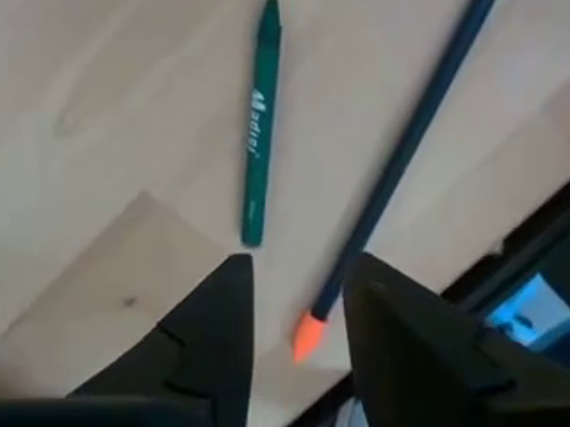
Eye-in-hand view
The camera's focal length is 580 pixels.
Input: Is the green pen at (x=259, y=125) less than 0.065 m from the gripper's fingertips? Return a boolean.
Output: false
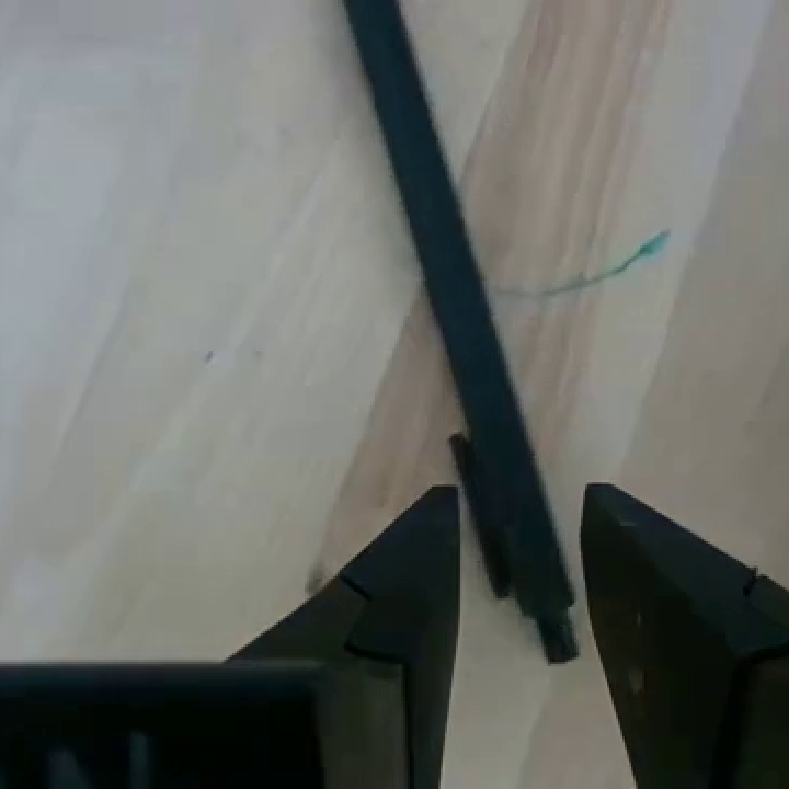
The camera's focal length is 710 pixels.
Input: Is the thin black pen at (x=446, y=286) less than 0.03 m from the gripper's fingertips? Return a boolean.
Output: false
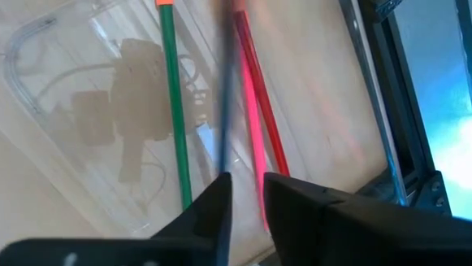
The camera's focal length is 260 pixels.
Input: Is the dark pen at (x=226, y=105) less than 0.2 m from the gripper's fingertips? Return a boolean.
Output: true
